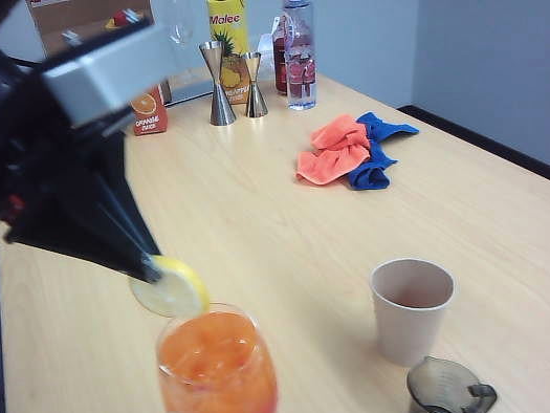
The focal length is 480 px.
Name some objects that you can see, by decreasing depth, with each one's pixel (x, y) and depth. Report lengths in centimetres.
- red bottle: [279, 40], 105.8 cm
- metal jigger: [256, 107], 105.2 cm
- clear plastic bottle: [300, 57], 100.3 cm
- yellow pineapple juice carton: [227, 21], 99.8 cm
- metal jigger: [212, 51], 98.0 cm
- orange cloth: [343, 145], 80.1 cm
- blue cloth: [369, 175], 75.4 cm
- paper cup: [411, 296], 49.6 cm

